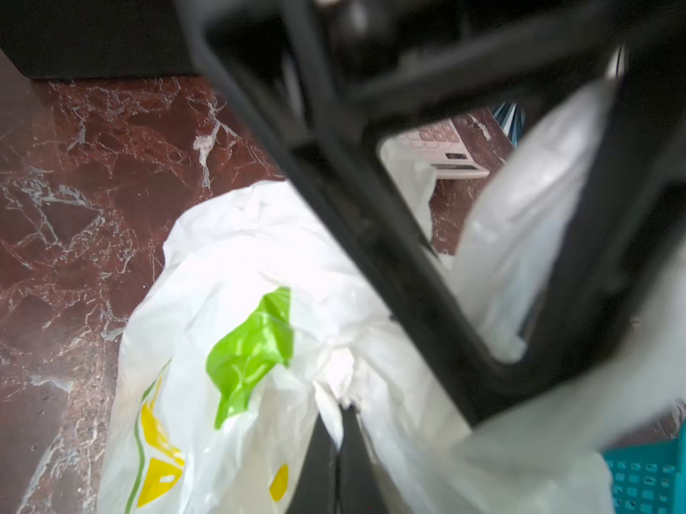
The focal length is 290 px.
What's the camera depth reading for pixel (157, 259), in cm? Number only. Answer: 27.0
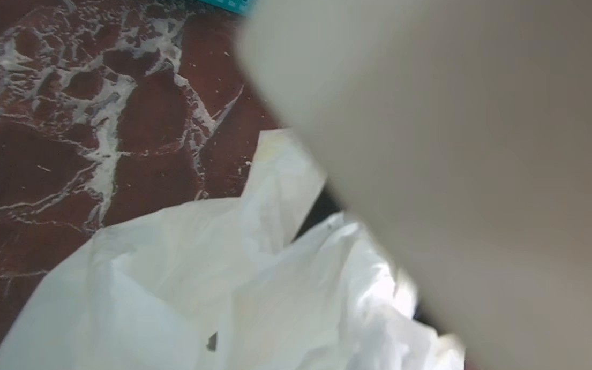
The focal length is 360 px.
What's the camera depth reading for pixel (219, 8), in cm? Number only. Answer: 37.0
